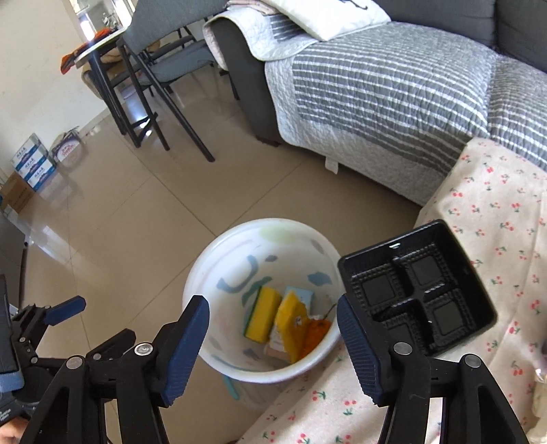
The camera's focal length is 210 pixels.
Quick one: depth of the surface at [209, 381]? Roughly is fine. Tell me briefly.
The z-distance from the camera to the surface at [209, 381] is 49cm.

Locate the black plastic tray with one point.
[417, 290]

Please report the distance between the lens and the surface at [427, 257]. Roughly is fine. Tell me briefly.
The z-distance from the camera to the surface at [427, 257] is 21cm.

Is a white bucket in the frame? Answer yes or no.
Yes.

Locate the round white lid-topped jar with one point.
The camera can't see the round white lid-topped jar from here.

